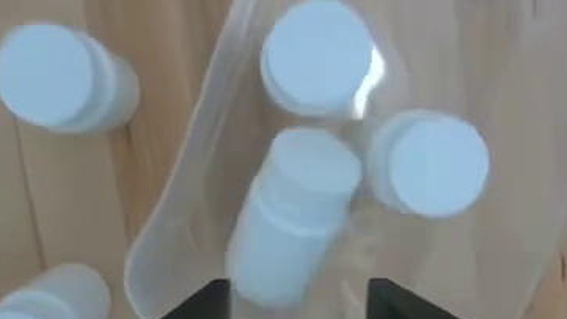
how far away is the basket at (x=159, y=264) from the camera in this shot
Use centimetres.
25.3 cm.
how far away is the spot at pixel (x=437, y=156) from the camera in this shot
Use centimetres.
18.2 cm.
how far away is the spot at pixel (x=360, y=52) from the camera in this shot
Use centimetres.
17.8 cm.
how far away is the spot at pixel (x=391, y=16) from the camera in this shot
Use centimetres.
25.4 cm.
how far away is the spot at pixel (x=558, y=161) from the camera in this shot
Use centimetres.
26.3 cm.
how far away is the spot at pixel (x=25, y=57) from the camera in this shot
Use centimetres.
17.6 cm.
